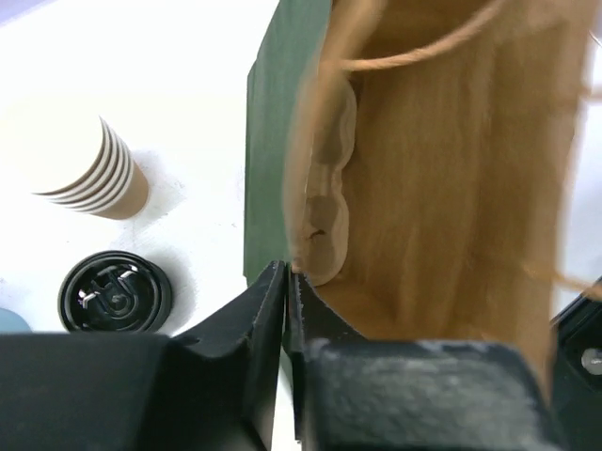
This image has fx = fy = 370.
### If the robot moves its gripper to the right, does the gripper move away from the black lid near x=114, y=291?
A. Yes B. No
A

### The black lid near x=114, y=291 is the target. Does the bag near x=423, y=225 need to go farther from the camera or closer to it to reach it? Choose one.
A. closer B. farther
B

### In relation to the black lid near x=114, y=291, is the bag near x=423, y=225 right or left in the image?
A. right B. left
A

